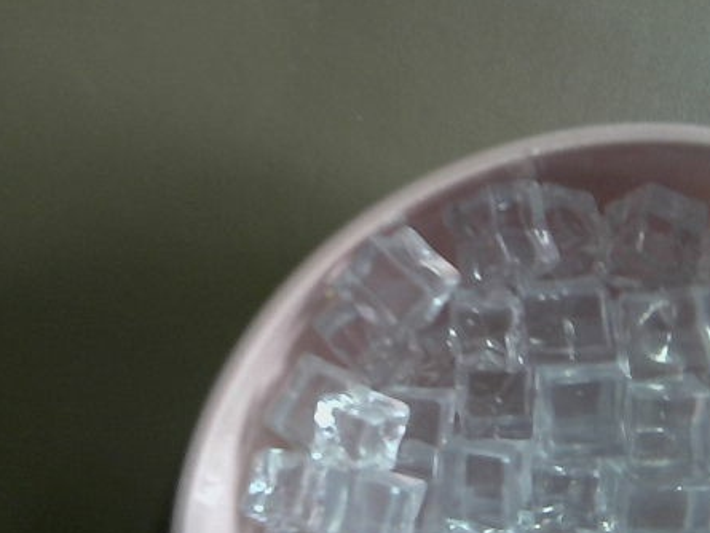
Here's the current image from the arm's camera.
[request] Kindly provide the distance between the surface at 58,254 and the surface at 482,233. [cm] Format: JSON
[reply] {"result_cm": 14.2}
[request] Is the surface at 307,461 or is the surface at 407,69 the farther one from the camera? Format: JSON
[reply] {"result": "surface at 407,69"}
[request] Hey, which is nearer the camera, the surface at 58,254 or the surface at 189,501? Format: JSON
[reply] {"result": "surface at 189,501"}
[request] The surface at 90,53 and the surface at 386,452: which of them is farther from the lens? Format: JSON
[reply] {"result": "surface at 90,53"}
